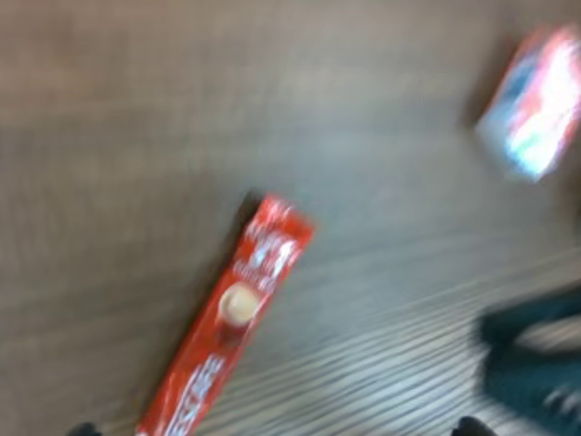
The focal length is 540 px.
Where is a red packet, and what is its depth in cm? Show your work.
Position in the image: (217, 351)
Endpoints: (180, 343), (232, 369)
Span in pixels = sqrt((232 - 180)^2 + (369 - 343)^2) = 58 px
True span ≈ 2.7 cm
Depth = focal length * true span / span in pixels = 540 * 2.7 / 58 = 25.1 cm
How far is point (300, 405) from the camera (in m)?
0.288
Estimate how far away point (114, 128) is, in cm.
20.7
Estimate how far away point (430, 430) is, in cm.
35.8
